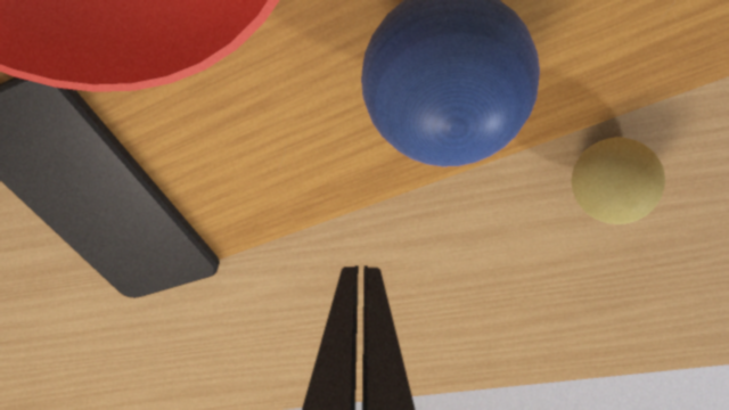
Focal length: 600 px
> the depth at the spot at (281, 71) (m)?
I'd say 0.266 metres.
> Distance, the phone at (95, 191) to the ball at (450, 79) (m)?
I'd say 0.202 metres.
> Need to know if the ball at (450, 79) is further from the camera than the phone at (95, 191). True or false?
false
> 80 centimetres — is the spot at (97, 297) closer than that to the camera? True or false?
true
